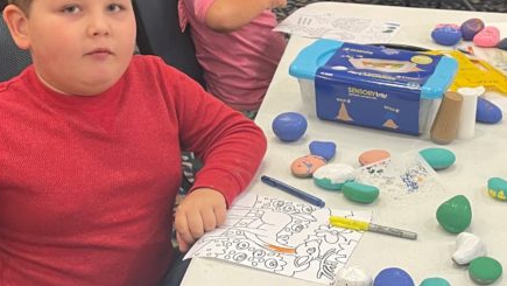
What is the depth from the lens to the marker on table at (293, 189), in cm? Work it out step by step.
Edge pixels: (260, 177), (325, 205)
Physical size across the line of sight ≈ 11.5 cm
Size in pixels = √((325 − 260)² + (205 − 177)²) = 71 px
Focal length ≈ 830 px
Distance from the camera = focal length × physical size / size in pixels = 830 × 11.5 / 71 = 134.4 cm
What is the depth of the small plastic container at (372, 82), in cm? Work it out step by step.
Edge pixels: (288, 67), (445, 94)
Physical size across the line of sight ≈ 29.5 cm
Size in pixels = √((445 − 288)² + (94 − 67)²) = 159 px
Distance from the camera = focal length × physical size / size in pixels = 830 × 29.5 / 159 = 154.0 cm
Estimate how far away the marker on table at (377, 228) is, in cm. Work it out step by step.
Edge pixels: (327, 219), (417, 235)
Physical size across the line of sight ≈ 13.8 cm
Size in pixels = √((417 − 327)² + (235 − 219)²) = 91 px
Distance from the camera = focal length × physical size / size in pixels = 830 × 13.8 / 91 = 125.9 cm
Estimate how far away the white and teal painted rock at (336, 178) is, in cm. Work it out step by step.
Edge pixels: (312, 177), (356, 177)
Physical size across the line of sight ≈ 7.2 cm
Size in pixels = 356 − 312 = 44 px
Distance from the camera = focal length × physical size / size in pixels = 830 × 7.2 / 44 = 135.8 cm
